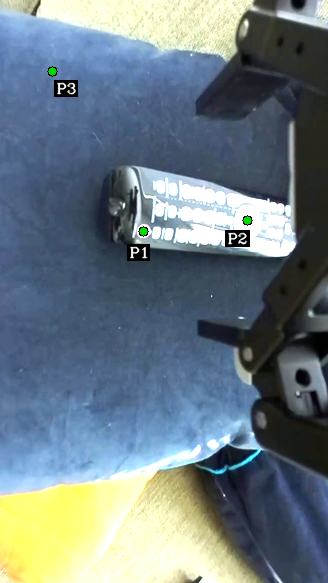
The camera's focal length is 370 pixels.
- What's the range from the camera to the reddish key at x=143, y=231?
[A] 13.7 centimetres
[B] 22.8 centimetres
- B
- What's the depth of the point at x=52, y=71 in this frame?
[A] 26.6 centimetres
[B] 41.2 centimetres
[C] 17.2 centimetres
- A
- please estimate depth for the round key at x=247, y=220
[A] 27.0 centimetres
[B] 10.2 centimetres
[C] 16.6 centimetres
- A
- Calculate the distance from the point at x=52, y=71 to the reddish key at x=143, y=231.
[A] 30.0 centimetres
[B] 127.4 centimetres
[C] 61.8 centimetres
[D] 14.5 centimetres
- D
